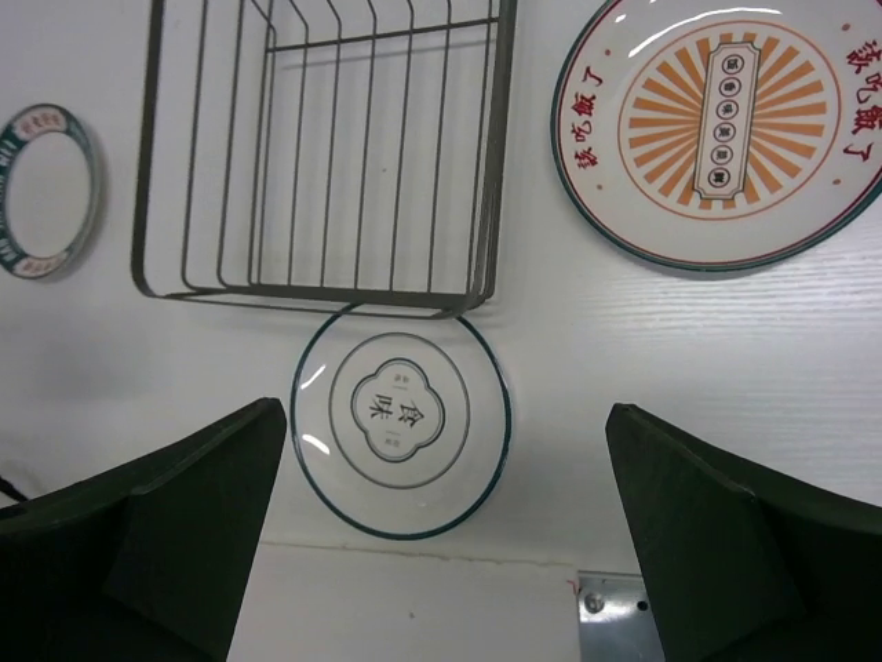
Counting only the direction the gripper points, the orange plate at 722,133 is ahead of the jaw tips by 0.23 meters.
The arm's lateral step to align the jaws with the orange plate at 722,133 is 0.17 meters right.
